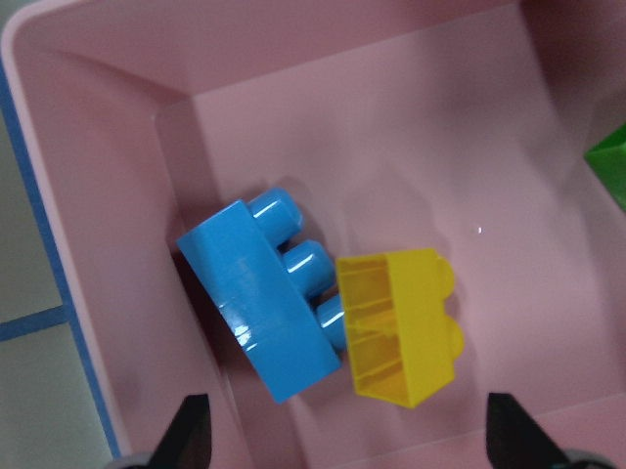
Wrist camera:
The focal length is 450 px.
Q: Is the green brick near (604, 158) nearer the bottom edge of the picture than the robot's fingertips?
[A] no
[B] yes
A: A
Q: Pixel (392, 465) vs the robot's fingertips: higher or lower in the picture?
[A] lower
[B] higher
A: A
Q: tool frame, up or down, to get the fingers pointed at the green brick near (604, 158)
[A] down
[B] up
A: B
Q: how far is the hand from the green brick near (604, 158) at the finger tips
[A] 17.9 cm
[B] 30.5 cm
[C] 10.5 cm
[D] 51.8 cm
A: A
